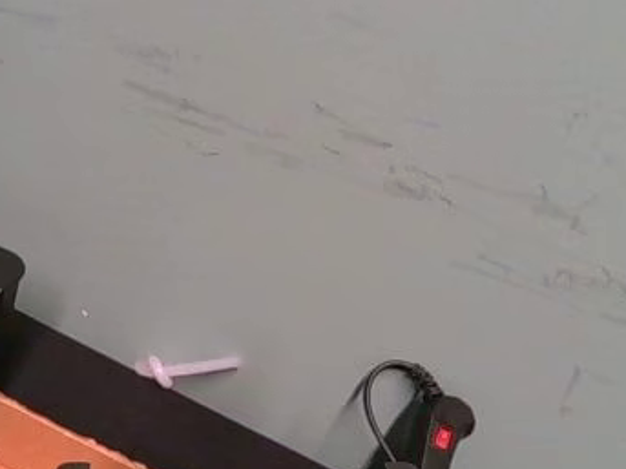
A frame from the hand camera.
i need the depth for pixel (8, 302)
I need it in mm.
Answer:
309 mm
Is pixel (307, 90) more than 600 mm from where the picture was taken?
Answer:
no
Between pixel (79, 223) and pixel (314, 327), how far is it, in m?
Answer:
0.147 m
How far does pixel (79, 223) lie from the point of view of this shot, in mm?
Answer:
401 mm
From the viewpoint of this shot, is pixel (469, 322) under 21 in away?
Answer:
yes
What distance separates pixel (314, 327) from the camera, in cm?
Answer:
38.7 cm
